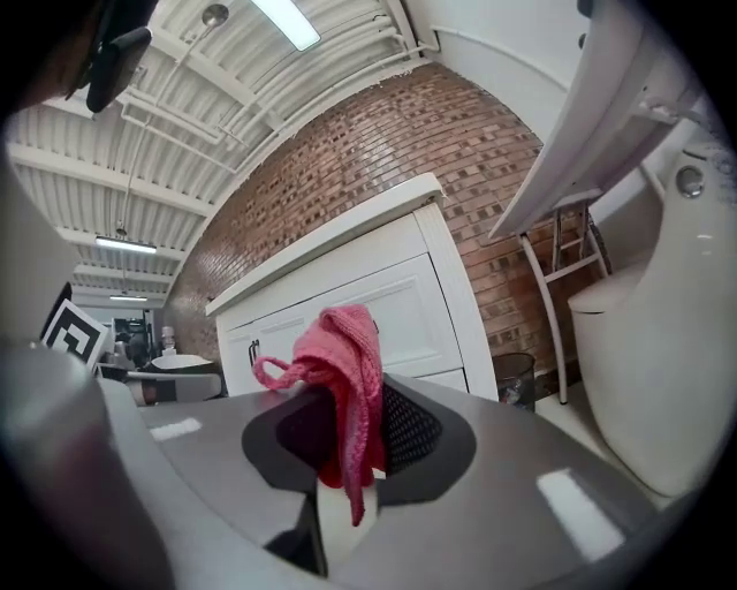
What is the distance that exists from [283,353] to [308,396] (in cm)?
45.1

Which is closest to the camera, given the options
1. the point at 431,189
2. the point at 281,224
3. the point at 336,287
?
the point at 431,189

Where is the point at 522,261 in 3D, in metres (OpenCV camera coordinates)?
(0.654, -0.129, 0.583)

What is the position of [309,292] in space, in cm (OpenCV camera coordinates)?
(-14.6, 0.2, 42.3)

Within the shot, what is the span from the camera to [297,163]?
1.165 metres

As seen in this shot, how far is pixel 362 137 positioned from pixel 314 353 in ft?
4.428

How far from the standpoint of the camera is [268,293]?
49.3cm

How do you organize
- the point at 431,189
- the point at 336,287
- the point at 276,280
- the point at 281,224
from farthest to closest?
the point at 281,224 > the point at 276,280 > the point at 336,287 > the point at 431,189

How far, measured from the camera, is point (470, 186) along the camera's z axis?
26.62 inches

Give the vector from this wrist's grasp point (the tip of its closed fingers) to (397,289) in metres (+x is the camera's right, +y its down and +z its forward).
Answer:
(0.066, -0.056, 0.224)

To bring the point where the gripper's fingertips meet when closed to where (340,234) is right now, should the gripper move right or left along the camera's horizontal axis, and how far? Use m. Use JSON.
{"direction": "left", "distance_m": 0.050}

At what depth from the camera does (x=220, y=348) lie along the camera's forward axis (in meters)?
0.632

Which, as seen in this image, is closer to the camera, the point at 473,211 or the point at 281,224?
the point at 473,211

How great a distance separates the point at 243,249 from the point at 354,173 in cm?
119.1

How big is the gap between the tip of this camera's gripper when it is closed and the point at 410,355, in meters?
0.237

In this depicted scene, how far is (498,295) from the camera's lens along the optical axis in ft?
2.042

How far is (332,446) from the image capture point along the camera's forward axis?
0.085 m

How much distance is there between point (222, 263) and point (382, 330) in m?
2.058

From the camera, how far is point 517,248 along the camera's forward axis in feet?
1.942

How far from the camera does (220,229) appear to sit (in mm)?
1695

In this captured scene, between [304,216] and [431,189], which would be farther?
[304,216]

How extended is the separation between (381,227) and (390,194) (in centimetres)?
7.1

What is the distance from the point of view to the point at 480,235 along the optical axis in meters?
0.660

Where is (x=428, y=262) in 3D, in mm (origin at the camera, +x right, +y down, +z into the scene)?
(114, -54, 308)

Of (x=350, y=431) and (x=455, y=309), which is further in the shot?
(x=455, y=309)

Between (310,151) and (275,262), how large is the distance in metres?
1.259

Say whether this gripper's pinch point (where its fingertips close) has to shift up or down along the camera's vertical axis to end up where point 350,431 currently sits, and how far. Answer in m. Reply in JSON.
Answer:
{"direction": "down", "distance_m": 0.031}
